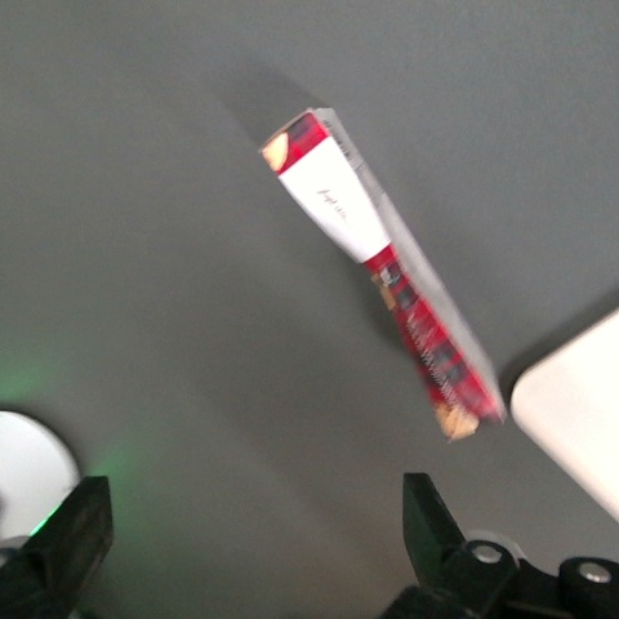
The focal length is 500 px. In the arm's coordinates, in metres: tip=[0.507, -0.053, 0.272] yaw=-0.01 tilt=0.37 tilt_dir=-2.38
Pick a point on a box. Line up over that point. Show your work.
Box: at (390, 277)
Going straight down, the gripper lands at: (361, 249)
Gap right in the picture ≈ 0.029 m
Gap up in the picture ≈ 0.004 m
Picture right, in the arm's axes = (cos(yaw), sin(yaw)) = (cos(-0.01), sin(-0.01)) = (1.000, -0.010)
Picture up, in the arm's axes = (-sin(yaw), cos(yaw)) = (0.010, 1.000)
Move = gap right × picture right + gap up × picture up = 0.029 × (1.000, -0.010) + 0.004 × (0.010, 1.000) = (0.029, 0.004) m
New position = tip + move = (0.507, -0.053) + (0.029, 0.004) = (0.536, -0.049) m
Length of the move = √(0.029² + 0.004²) = 0.029 m
Lined up before the move (within 0.02 m)? 0.029 ≥ 0.02, so no
